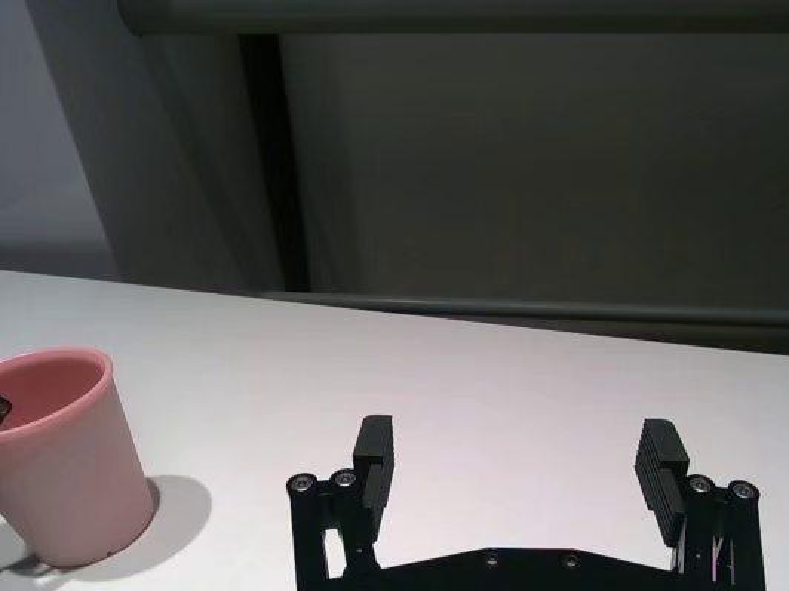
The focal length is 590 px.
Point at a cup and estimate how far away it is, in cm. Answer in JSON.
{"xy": [77, 502], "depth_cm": 23.8}
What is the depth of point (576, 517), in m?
0.285
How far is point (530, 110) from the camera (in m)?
0.802
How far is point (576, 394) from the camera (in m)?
0.380
